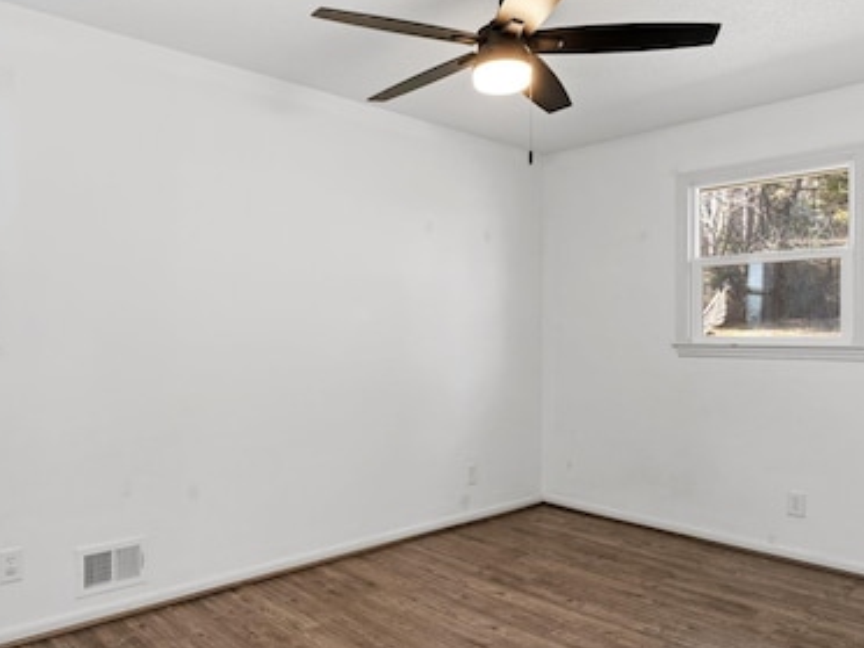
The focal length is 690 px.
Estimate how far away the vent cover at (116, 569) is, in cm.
304.9
